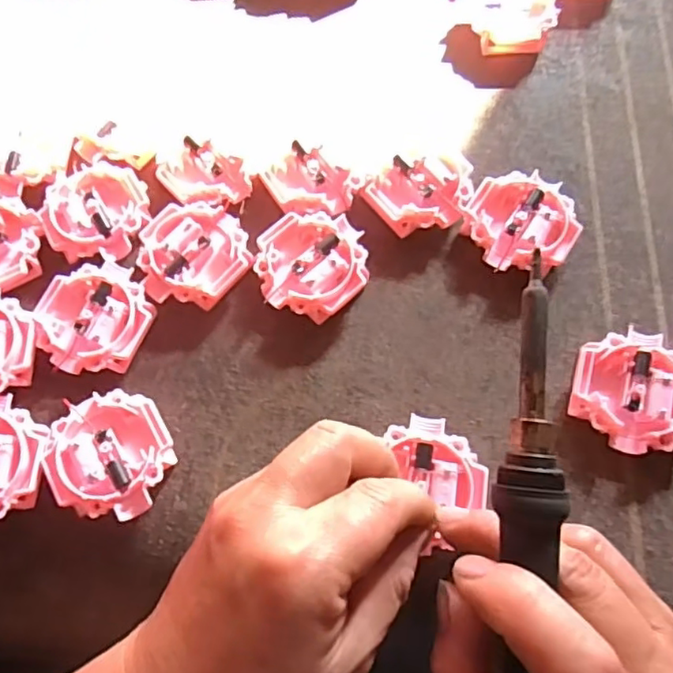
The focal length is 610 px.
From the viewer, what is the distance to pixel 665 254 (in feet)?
1.039

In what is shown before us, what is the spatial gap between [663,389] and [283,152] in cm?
20.9

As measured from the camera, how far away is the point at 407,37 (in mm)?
360

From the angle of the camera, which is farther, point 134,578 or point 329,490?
point 134,578

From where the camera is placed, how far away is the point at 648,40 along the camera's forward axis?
366mm

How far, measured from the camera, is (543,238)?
11.82 inches

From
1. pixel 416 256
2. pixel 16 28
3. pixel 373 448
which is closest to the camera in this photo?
pixel 373 448

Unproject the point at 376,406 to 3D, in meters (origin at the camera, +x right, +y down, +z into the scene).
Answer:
(0.018, 0.032, 0.283)

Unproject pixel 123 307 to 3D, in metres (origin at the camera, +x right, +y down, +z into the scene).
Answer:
(-0.100, -0.014, 0.279)

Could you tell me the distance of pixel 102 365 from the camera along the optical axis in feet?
0.888

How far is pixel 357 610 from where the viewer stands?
20.9 cm

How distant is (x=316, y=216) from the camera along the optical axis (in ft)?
0.986

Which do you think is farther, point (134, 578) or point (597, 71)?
point (597, 71)

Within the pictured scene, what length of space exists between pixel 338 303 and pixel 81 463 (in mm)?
134

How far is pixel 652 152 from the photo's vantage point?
0.338 meters

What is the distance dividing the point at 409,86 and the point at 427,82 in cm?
1.1

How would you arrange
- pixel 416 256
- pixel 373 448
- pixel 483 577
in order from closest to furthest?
pixel 483 577 < pixel 373 448 < pixel 416 256

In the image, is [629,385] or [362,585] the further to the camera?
[629,385]

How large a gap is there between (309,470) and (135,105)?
0.231m

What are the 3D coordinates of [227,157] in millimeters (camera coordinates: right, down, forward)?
(-56, -92, 308)

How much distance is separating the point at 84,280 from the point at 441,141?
19.4cm

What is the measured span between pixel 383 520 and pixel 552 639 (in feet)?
0.195

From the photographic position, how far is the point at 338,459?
217 millimetres
